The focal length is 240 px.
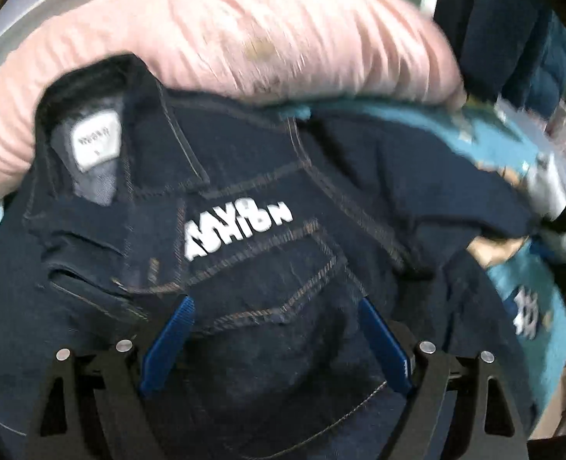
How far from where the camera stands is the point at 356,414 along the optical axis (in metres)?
0.10

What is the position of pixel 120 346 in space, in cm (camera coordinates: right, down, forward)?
(-5.7, 4.1, 6.2)

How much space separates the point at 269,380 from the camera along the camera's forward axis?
0.12 m

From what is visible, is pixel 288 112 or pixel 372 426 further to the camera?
pixel 288 112

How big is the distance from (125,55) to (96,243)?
0.521ft

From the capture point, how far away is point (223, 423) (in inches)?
3.86

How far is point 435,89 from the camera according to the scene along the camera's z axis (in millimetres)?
300

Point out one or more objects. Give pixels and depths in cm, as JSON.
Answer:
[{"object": "pink pillow", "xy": [237, 43], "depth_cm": 18.2}, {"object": "dark denim jacket", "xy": [260, 225], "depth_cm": 16.6}]

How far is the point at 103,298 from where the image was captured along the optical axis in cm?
12.2

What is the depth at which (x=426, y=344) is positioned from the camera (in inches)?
2.65

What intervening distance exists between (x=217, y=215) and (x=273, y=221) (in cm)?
4.1

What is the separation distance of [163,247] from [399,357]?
15.2cm

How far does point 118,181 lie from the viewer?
156 mm

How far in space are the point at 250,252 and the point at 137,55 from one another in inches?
8.69

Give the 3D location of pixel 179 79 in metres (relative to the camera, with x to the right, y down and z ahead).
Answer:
(-0.099, -0.148, 0.184)

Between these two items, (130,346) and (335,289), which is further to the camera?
(335,289)

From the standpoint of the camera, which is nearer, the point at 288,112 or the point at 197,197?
the point at 197,197

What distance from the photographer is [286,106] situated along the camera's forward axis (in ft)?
0.83
